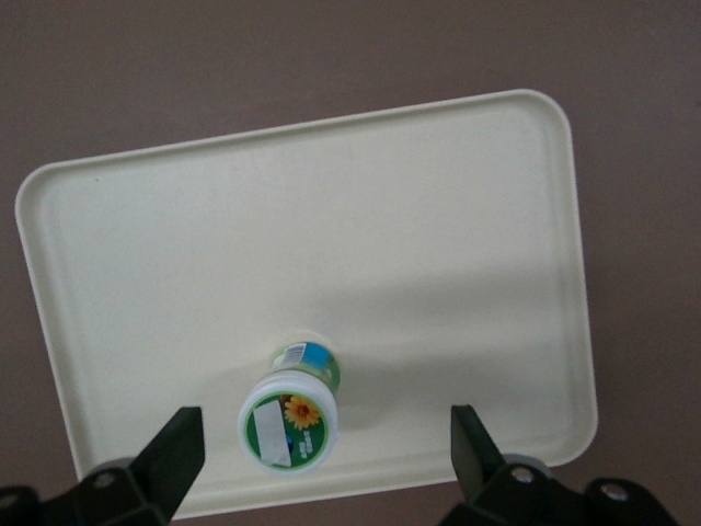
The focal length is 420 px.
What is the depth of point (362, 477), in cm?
31.7
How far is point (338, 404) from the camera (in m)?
0.312
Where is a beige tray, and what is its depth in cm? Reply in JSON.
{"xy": [329, 219], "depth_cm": 29.8}
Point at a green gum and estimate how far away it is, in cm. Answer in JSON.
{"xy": [287, 422], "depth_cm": 22.9}
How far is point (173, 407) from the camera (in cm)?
31.2
